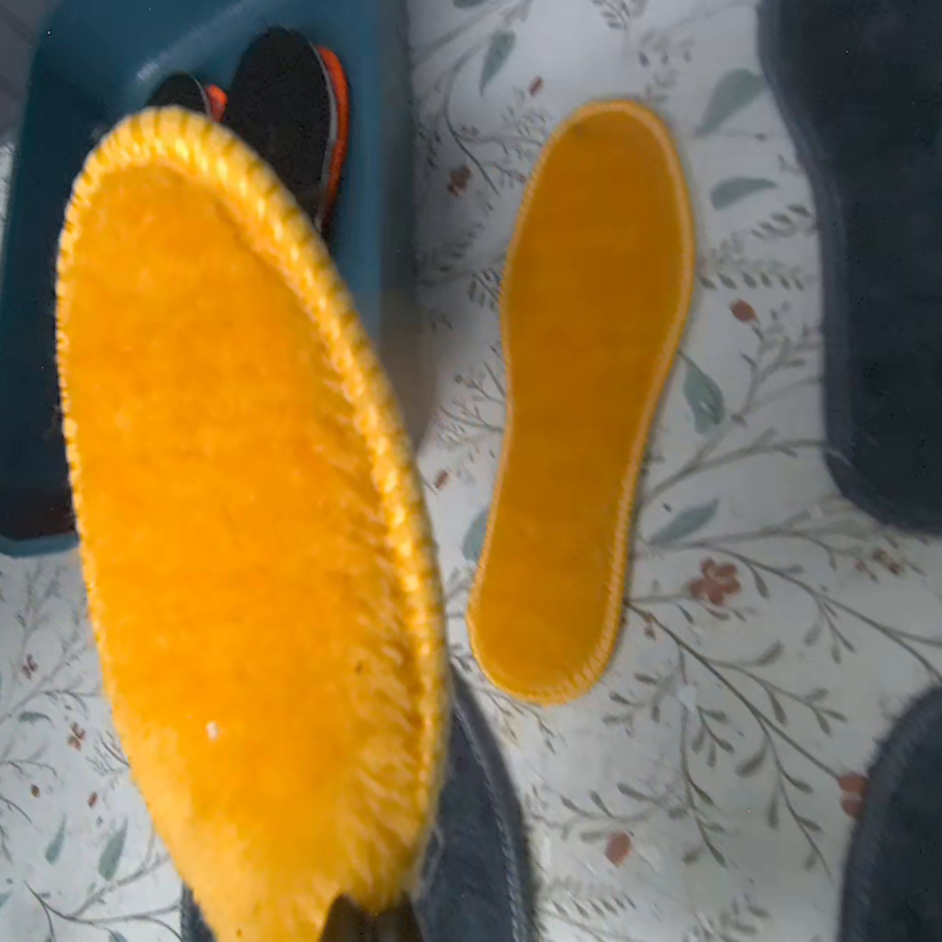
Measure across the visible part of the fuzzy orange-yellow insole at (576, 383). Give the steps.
Real size ≈ 23.7 cm
Endpoints: (512, 693), (635, 104)
Apparent size = √((635 - 512)² + (693 - 104)²) = 602 px
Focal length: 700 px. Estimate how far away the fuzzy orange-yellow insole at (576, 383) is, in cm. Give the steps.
Depth = focal length · real size / apparent size = 700 · 23.7 / 602 = 27.6 cm
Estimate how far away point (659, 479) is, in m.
0.267
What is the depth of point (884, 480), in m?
0.227
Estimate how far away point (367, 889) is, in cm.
9.4
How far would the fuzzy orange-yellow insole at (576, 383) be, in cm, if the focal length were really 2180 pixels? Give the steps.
Depth = focal length · real size / apparent size = 2180 · 23.7 / 602 = 85.8 cm
